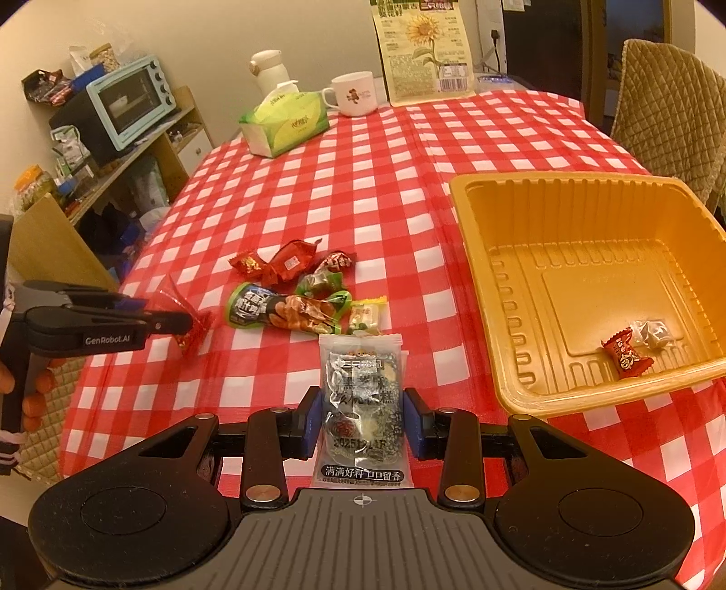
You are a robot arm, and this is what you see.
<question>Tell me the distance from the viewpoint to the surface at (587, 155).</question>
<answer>Looks like 38.3 centimeters.</answer>
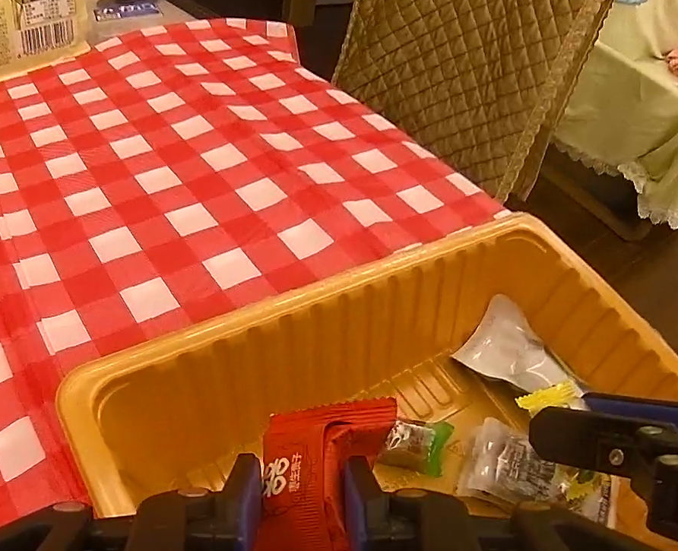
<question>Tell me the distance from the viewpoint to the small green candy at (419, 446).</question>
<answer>Looks like 26.1 centimeters.</answer>
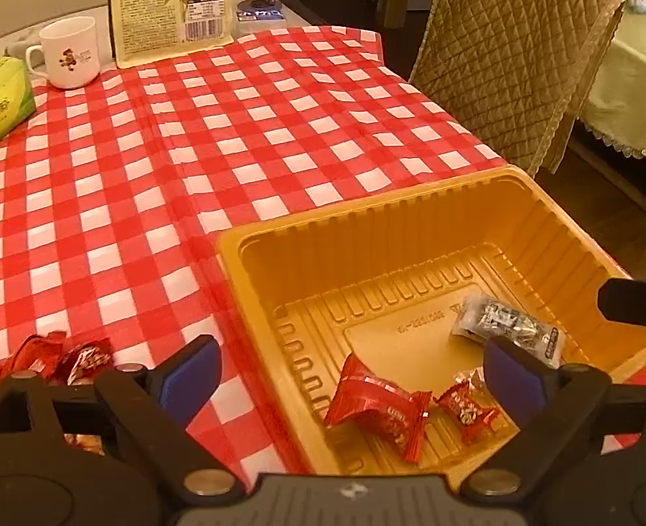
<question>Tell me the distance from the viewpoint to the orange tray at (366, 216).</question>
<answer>Looks like 36.6 centimeters.</answer>
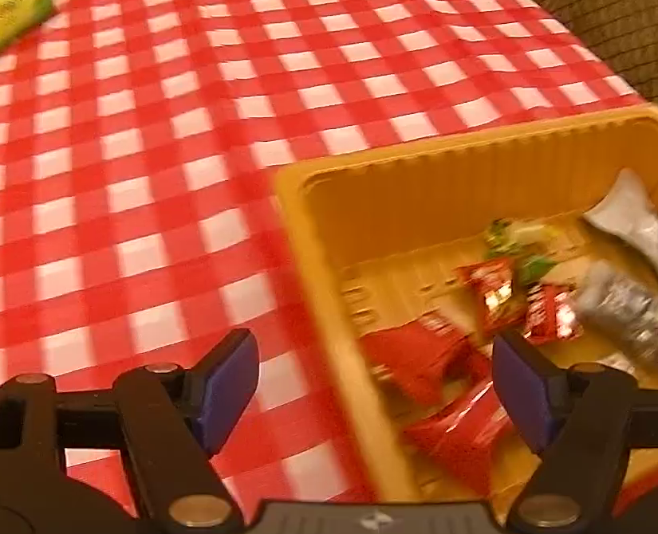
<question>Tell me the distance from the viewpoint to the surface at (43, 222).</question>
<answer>Looks like 37.8 centimeters.</answer>
